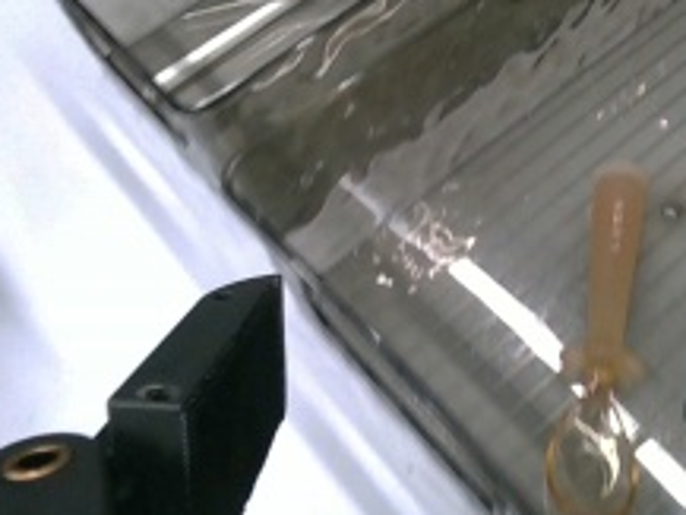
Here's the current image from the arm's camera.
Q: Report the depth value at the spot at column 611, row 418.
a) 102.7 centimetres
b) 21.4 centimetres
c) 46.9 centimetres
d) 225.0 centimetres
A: b)
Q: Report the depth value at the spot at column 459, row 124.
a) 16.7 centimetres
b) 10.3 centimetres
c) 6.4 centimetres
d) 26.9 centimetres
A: d)
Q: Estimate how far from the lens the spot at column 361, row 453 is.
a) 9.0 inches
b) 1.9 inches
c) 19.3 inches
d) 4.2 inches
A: a)
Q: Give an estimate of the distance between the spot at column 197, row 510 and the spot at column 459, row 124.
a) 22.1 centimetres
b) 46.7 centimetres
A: a)
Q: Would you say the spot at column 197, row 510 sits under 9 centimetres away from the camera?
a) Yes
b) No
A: a)
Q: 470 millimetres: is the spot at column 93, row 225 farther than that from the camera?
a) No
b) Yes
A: a)
